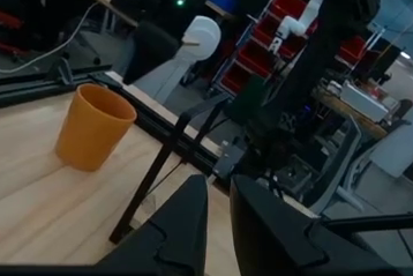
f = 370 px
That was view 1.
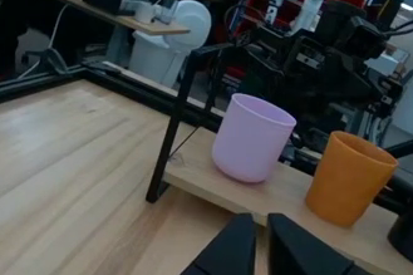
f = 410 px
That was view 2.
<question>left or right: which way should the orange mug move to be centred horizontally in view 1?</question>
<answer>right</answer>
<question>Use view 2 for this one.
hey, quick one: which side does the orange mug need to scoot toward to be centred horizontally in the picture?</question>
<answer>left</answer>
